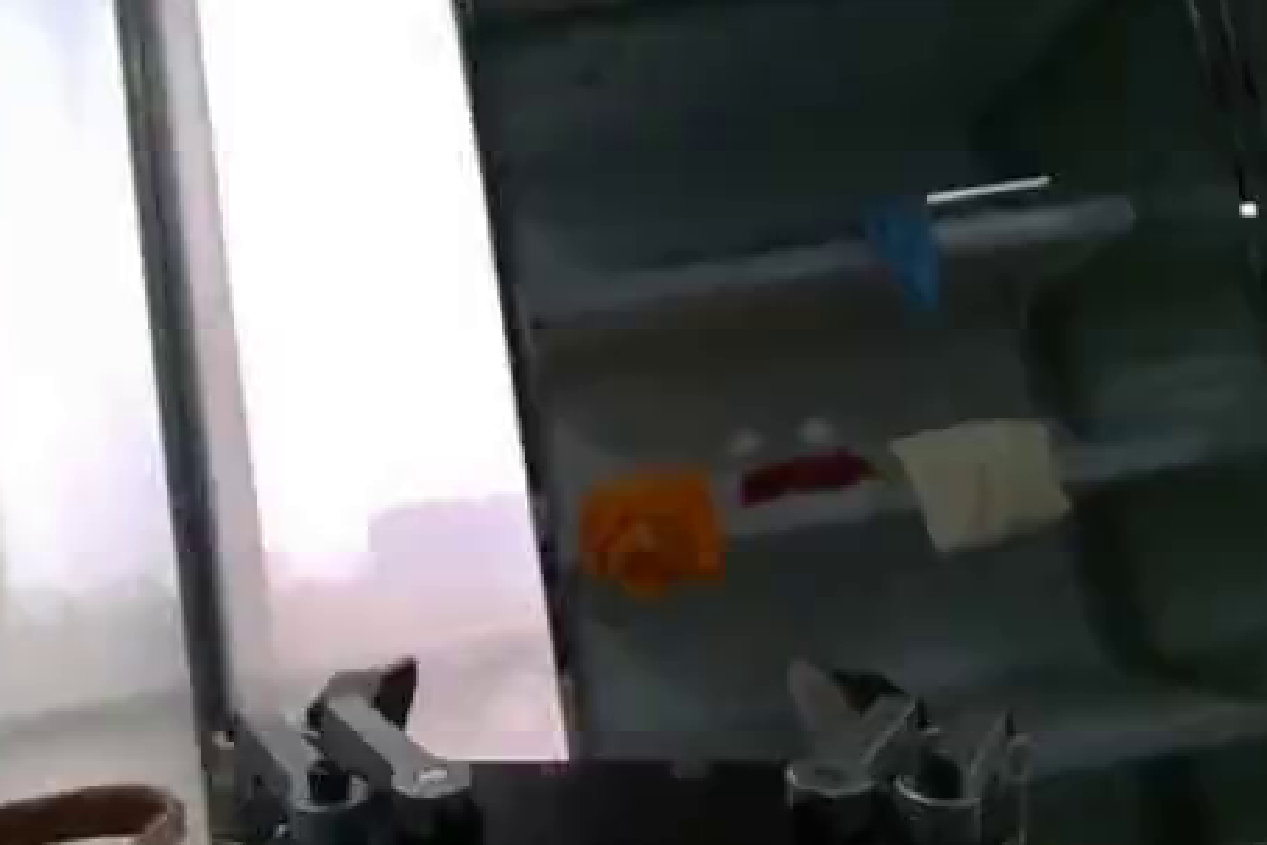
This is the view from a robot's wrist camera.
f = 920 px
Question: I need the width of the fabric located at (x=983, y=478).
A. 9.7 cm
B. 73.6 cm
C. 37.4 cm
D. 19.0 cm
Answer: D.

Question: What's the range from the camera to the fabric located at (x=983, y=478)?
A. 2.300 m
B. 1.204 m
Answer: B.

